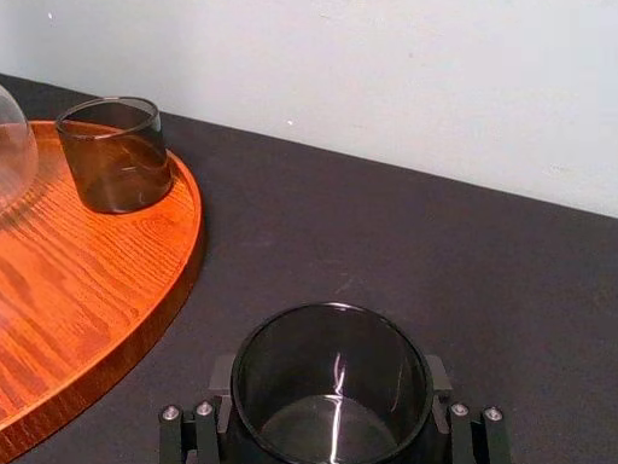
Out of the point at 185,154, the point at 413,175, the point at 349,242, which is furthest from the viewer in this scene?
the point at 185,154

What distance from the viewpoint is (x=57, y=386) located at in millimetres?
202

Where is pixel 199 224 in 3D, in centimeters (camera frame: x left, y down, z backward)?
(6.9, -0.5, -30.2)

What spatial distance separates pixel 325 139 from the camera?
42.2 centimetres

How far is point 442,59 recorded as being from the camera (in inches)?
13.32

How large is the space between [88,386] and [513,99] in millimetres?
313

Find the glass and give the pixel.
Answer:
(330, 372)

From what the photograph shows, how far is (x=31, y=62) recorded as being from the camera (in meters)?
0.56

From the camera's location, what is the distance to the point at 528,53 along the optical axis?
0.31m

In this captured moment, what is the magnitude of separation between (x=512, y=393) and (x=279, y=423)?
11.0cm

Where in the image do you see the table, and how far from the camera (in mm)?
[526,282], 278 mm

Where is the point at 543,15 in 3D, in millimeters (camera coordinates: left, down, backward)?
(-148, -137, -295)

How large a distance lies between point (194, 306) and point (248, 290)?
0.102 feet

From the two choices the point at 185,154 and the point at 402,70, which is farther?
the point at 185,154

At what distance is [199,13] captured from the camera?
0.42 meters

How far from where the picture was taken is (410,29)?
338 mm

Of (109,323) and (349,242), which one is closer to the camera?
(109,323)

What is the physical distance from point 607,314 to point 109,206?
31.5 centimetres

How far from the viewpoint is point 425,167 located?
1.275 ft
